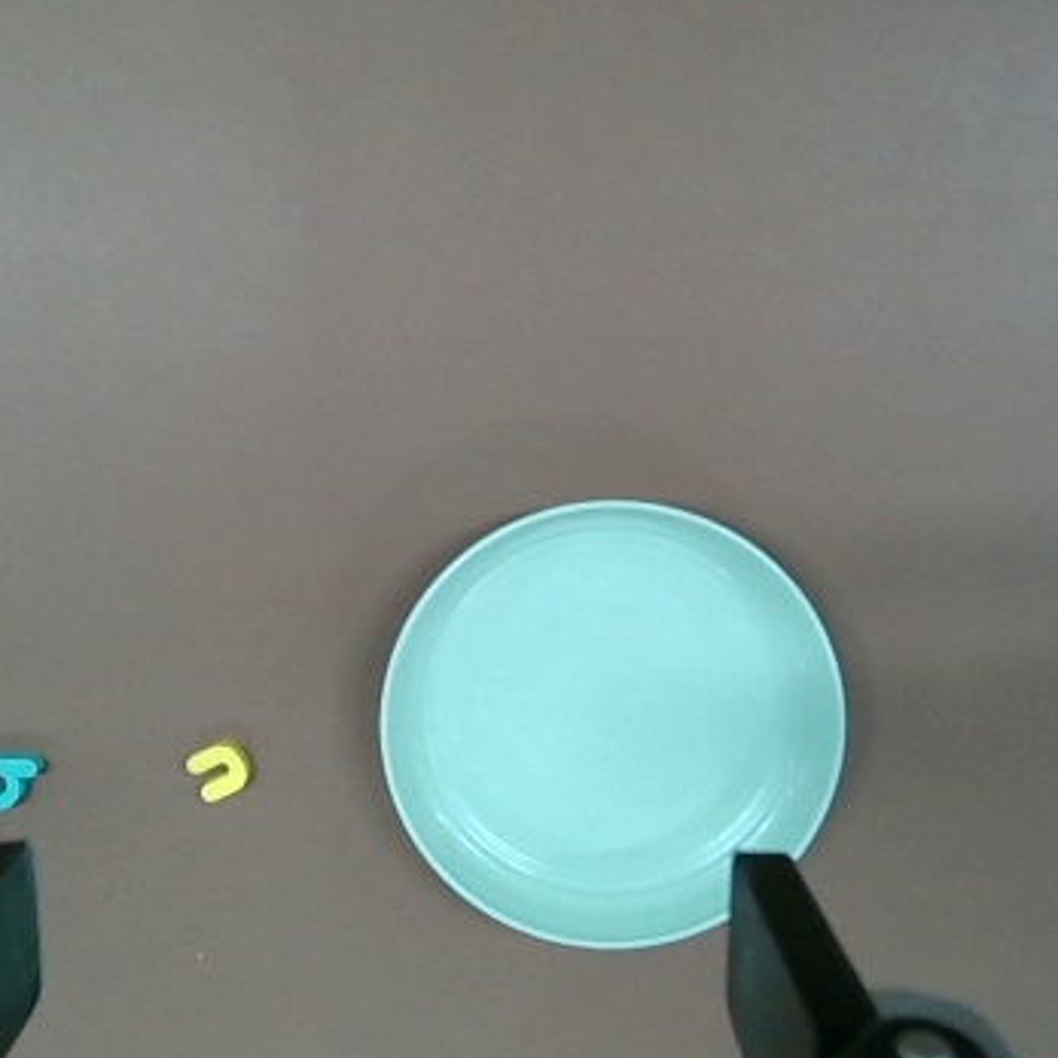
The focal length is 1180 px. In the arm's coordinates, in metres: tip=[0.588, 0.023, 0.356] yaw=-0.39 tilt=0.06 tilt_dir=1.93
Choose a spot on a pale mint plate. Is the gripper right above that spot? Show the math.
Pale mint plate: pixel (617, 684)
Spot straight below the gripper: (474, 526)
Gap right in the image ≈ 0.063 m
Gap up in the image ≈ -0.071 m
Image right, in the arm's axes = (cos(yaw), sin(yaw)) = (cos(-0.39), sin(-0.39)) = (0.925, -0.380)
Image up, in the arm's axes = (-sin(yaw), cos(yaw)) = (0.380, 0.925)
Move = gap right × image right + gap up × image up = 0.063 × (0.925, -0.380) + (-0.071) × (0.380, 0.925) = (0.031, -0.090) m
Goal = tip + move = (0.588, 0.023) + (0.031, -0.090) = (0.619, -0.067) m
Distance to move = √(0.031² + (-0.090)²) = 0.095 m
Lined up (within 0.02 m)? 0.095 ≥ 0.02, so no
